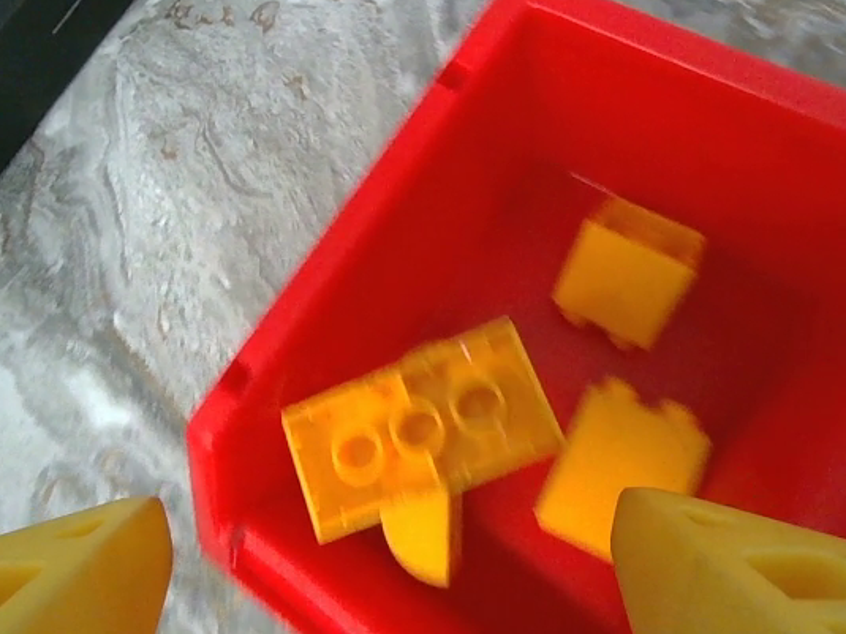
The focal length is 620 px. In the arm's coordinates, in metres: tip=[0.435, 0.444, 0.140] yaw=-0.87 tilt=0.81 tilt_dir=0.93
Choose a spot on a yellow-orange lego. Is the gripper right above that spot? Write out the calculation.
Yellow-orange lego: pixel (626, 443)
Spot straight below the gripper: (463, 516)
Error right in the image ≈ 0.045 m
Error up in the image ≈ 0.017 m
Image right, in the arm's axes = (cos(yaw), sin(yaw)) = (cos(-0.87), sin(-0.87)) = (0.645, -0.764)
Image up, in the arm's axes = (-sin(yaw), cos(yaw)) = (0.764, 0.645)
Move = error right × image right + error up × image up = 0.045 × (0.645, -0.764) + 0.017 × (0.764, 0.645) = (0.042, -0.023) m
Goal = tip + move = (0.435, 0.444) + (0.042, -0.023) = (0.477, 0.421) m
Length of the move = √(0.042² + (-0.023)²) = 0.048 m
Lined up (within 0.02 m)? 0.048 ≥ 0.02, so no
